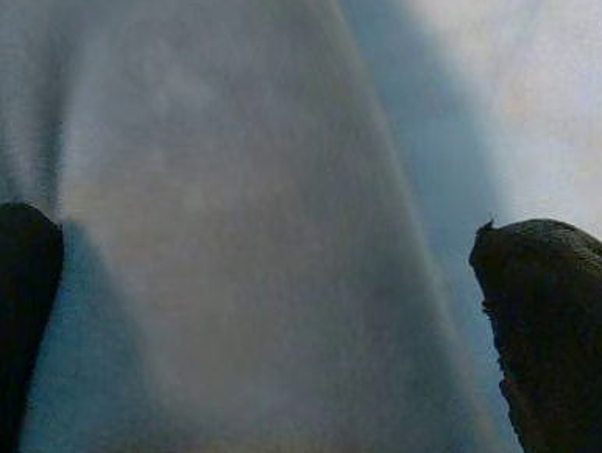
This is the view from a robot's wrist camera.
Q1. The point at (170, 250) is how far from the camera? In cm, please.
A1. About 10.4 cm.

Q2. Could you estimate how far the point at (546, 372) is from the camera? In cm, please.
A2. About 8.9 cm.

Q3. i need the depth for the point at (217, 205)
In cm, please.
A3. About 10.7 cm.

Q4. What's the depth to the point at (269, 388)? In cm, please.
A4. About 9.9 cm.

